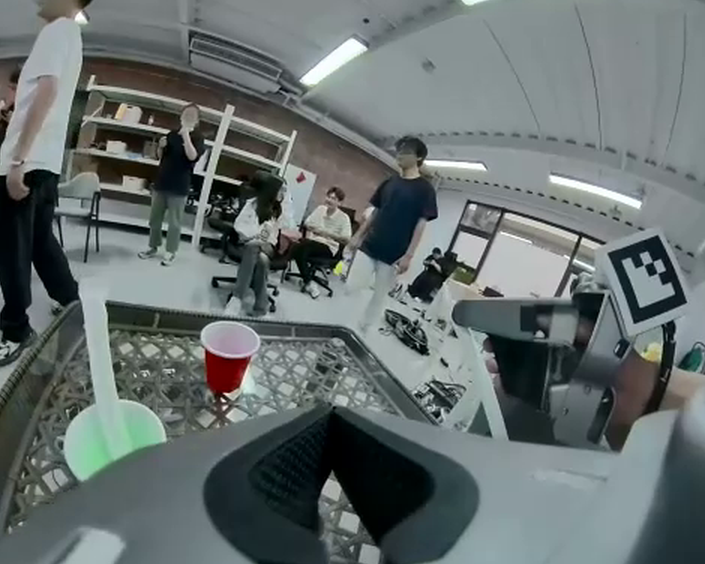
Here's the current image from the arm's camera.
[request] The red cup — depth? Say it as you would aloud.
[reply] twenty-three centimetres
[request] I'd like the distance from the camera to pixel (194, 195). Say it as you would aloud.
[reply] two hundred sixty-three centimetres
